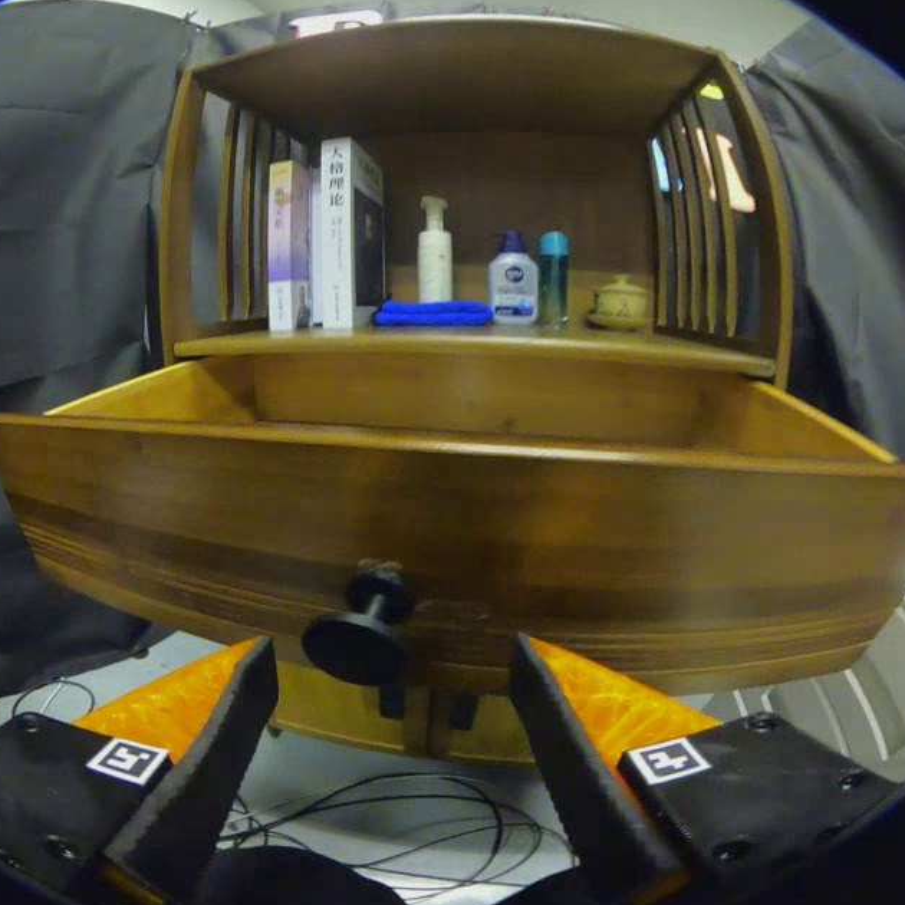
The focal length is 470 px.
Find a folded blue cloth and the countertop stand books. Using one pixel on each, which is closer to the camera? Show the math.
Folded blue cloth: at (433, 312), depth ≈ 52.2 cm
Countertop stand books: at (328, 234), depth ≈ 47.0 cm
Comparison: 47.0 < 52.2
Closer: countertop stand books
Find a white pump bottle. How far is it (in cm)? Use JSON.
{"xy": [434, 253], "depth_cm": 55.2}
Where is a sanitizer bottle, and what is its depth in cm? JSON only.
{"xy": [513, 282], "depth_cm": 53.6}
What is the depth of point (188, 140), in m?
0.332
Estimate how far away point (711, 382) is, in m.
0.373
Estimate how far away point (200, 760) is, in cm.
7.4
